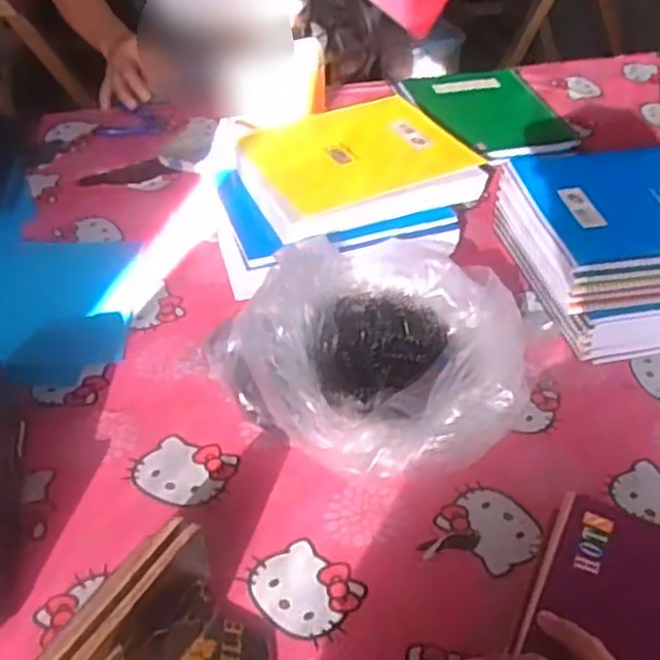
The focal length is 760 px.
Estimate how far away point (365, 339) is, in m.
0.673
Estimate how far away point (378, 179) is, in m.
0.901
